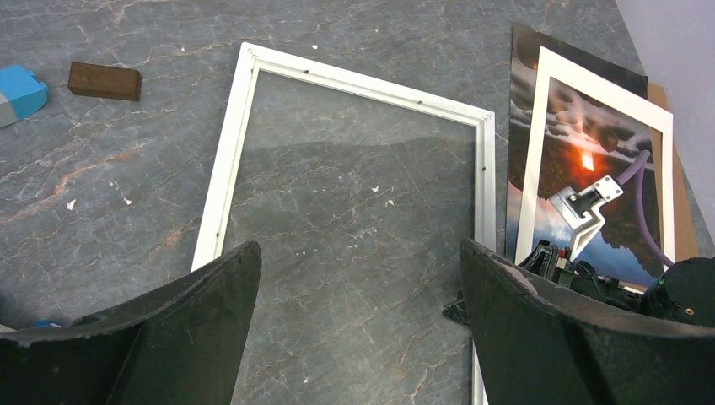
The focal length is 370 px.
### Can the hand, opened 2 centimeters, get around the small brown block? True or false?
False

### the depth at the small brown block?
36.7 centimeters

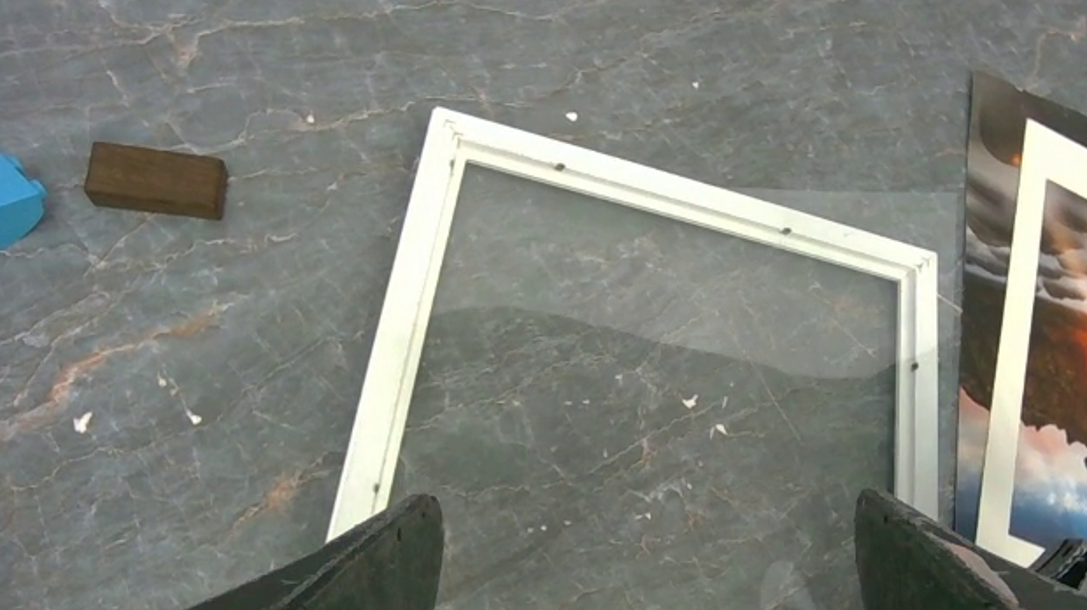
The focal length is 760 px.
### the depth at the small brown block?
38.5 centimeters

